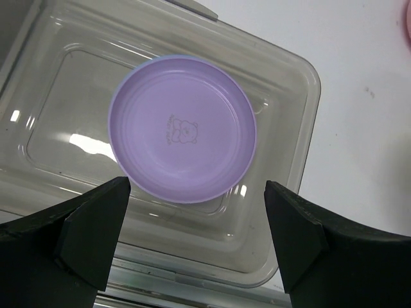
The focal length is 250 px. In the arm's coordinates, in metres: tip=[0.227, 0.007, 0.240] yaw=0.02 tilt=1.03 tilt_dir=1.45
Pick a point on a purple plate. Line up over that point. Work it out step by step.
Purple plate: pixel (181, 128)
Spot straight below the gripper: (170, 187)
Error right in the picture ≈ 0.014 m
Error up in the picture ≈ 0.076 m
Picture right, in the arm's axes = (cos(yaw), sin(yaw)) = (cos(0.02), sin(0.02)) = (1.000, 0.020)
Picture up, in the arm's axes = (-sin(yaw), cos(yaw)) = (-0.020, 1.000)
Move = error right * picture right + error up * picture up = 0.014 * (1.000, 0.020) + 0.076 * (-0.020, 1.000) = (0.012, 0.076) m
Goal = tip + move = (0.227, 0.007) + (0.012, 0.076) = (0.239, 0.083) m
Distance to move = sqrt(0.012^2 + 0.076^2) = 0.077 m
Already lined up (within 0.02 m)? 0.077 >= 0.02, so no
